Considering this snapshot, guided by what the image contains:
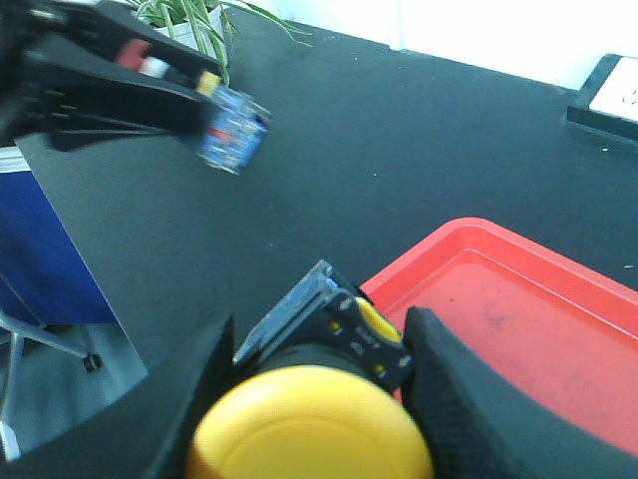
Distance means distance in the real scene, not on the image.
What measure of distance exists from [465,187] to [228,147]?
46.0 centimetres

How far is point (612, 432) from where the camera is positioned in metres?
0.384

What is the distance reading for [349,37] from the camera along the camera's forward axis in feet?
3.750

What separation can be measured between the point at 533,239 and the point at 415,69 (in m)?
0.502

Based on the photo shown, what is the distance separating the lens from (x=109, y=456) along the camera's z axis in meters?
0.065

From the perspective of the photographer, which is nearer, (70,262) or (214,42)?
(214,42)

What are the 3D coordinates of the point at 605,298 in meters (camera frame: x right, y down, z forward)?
(0.256, 0.065, 0.451)

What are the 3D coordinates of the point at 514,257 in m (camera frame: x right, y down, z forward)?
(0.202, 0.032, 0.517)

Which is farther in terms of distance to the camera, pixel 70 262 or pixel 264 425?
pixel 70 262

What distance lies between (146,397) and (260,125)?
0.198 meters

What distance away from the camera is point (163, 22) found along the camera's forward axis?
40.11 inches

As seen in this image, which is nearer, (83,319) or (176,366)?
(176,366)

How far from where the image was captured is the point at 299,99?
94.7 centimetres

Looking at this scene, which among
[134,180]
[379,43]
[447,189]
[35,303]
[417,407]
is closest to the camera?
[417,407]

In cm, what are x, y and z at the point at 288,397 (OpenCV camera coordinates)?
(-0.5, 2.8, 8.3)

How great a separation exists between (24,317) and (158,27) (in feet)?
3.671

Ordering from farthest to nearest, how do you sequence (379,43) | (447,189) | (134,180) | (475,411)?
1. (379,43)
2. (134,180)
3. (447,189)
4. (475,411)

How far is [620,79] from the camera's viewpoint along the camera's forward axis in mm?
680

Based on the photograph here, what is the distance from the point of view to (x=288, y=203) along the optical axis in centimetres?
69.7

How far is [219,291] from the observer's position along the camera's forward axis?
0.588m

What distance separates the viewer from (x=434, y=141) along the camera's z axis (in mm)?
749

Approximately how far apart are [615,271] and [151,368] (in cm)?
48.5

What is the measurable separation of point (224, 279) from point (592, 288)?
391 millimetres
